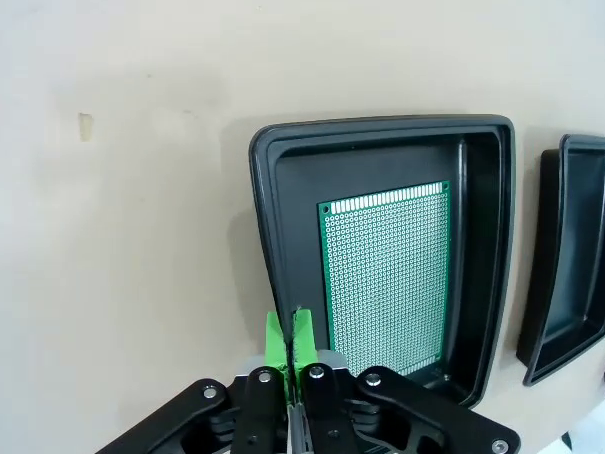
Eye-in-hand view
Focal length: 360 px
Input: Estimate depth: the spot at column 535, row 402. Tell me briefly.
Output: About 28.4 centimeters.
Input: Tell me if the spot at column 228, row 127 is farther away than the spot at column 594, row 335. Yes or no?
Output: no
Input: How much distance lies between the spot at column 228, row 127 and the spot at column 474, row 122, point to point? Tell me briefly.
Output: About 11.3 centimeters.
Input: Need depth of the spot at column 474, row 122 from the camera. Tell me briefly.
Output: That's 15.1 centimeters.
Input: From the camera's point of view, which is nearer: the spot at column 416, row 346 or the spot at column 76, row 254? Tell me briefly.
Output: Pretty sure it's the spot at column 76, row 254.
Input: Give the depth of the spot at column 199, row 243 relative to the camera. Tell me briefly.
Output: Somewhere near 16.1 centimeters.
